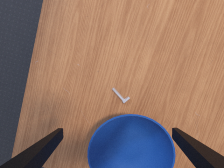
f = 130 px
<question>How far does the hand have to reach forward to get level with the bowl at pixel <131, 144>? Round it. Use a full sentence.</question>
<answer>The along-axis distance from the fingertips to the bowl at pixel <131, 144> works out to 12 centimeters.</answer>
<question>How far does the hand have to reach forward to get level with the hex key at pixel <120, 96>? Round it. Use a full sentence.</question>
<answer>The along-axis distance from the fingertips to the hex key at pixel <120, 96> works out to 12 centimeters.</answer>
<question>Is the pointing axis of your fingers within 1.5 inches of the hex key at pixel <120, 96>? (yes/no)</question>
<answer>yes</answer>
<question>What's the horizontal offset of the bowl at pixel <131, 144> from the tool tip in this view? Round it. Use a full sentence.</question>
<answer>Measured sideways from the fingers, the position of the bowl at pixel <131, 144> is 3 centimeters to the right.</answer>
